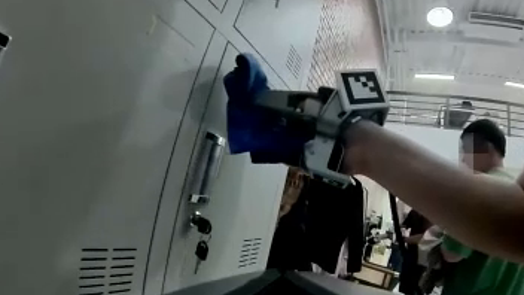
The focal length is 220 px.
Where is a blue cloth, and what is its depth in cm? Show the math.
Pixel: (261, 133)
Endpoints: (225, 79), (283, 163)
Size in pixels = sqrt((283 - 225)^2 + (163 - 79)^2) = 102 px
Physical size: about 14.2 cm
Depth = focal length * physical size / size in pixels = 220 * 14.2 / 102 = 30.6 cm
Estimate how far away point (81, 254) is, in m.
0.180
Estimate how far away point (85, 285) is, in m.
0.182
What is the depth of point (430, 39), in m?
3.728
